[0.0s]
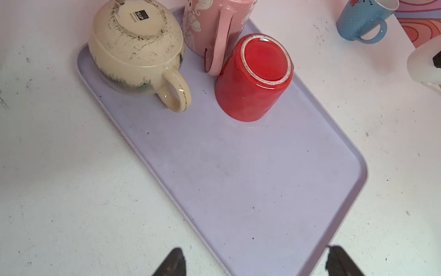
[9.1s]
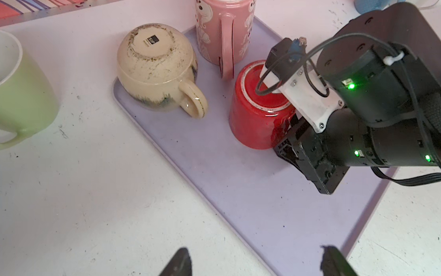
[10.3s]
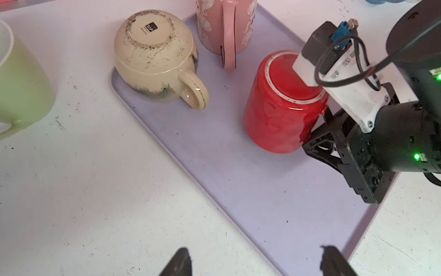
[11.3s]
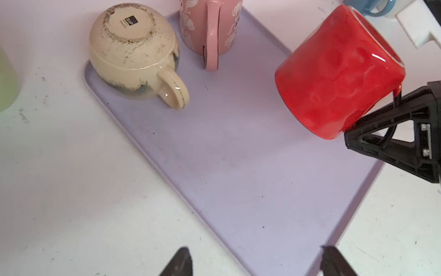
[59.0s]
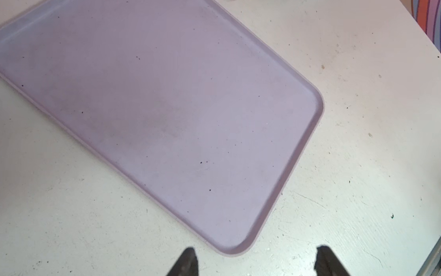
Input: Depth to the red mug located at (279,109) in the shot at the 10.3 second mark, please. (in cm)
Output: 26.3 centimeters
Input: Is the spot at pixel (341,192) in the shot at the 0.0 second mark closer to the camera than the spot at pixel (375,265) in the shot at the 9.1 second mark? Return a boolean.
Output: False
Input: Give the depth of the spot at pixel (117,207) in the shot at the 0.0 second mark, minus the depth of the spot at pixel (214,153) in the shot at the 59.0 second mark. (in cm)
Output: -5.0 centimeters
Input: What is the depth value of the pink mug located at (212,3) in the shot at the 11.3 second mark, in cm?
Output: 31.4 centimeters
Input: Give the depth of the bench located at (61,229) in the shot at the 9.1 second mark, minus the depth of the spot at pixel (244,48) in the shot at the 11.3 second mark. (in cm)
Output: -8.5 centimeters
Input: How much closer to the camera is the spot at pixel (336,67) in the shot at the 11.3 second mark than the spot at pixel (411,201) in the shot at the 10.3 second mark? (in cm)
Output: 13.4 centimeters
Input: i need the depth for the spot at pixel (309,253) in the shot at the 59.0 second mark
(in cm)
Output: 34.9 centimeters
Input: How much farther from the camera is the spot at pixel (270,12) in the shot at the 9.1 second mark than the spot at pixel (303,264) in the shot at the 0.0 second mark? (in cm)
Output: 14.7 centimeters
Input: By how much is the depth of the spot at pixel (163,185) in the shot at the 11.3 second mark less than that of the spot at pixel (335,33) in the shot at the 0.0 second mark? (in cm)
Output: 18.6 centimeters
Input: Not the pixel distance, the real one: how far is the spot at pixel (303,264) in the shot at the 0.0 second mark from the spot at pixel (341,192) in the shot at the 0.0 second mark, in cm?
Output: 11.8 centimeters
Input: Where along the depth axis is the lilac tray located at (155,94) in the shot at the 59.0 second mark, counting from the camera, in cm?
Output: 36.4 centimeters
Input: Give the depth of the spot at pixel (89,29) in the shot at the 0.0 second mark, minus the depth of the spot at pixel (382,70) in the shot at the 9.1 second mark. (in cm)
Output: 21.4 centimeters
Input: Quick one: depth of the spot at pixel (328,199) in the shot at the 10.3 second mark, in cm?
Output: 33.3 centimeters
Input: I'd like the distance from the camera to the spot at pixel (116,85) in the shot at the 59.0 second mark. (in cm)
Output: 35.6 centimeters
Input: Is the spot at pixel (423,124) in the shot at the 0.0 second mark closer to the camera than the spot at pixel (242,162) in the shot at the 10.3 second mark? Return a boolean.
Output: False
